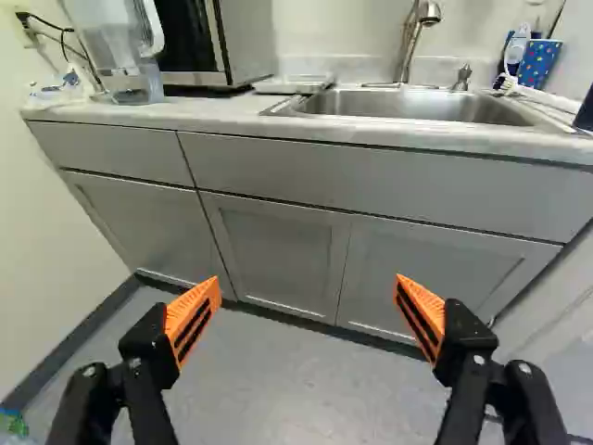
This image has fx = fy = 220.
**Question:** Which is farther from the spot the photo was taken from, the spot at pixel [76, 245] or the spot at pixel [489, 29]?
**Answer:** the spot at pixel [76, 245]

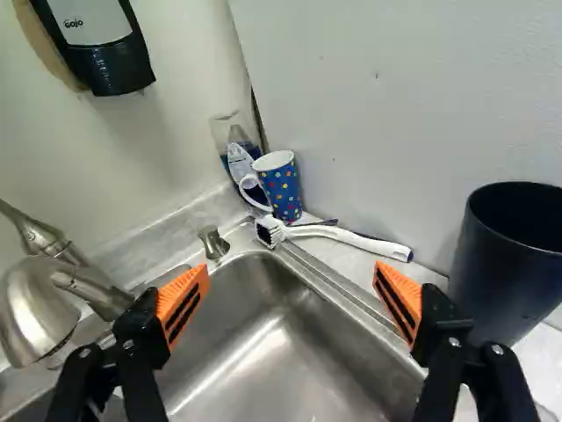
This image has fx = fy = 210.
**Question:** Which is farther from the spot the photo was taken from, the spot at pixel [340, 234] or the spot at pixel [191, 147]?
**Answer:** the spot at pixel [191, 147]

